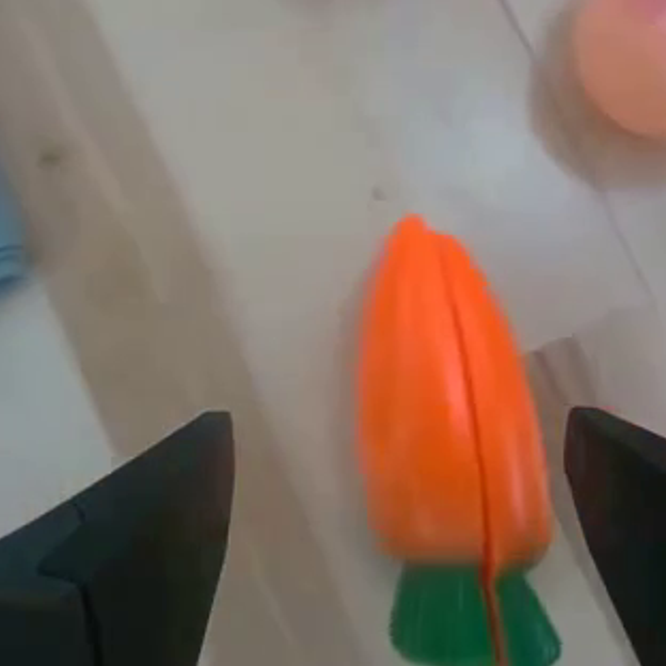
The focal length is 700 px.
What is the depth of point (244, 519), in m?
0.166
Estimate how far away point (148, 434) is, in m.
0.168
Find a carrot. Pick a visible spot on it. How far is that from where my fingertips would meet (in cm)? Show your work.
Where the fingertips would meet: pixel (402, 434), depth: about 10.9 cm
Carrot: pixel (457, 451), depth: about 12.9 cm
Forward = object depth - fingertip depth = 12.9 - 10.9 = 2.0 cm
Right of the fingertips: about 1.2 cm
Down from the fingertips: about 0.7 cm
Straight-line distance = sqrt(forward^2 + right^2 + down^2) = sqrt(2.0^2 + 1.2^2 + 0.7^2) = 2.4 cm
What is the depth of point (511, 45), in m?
0.172
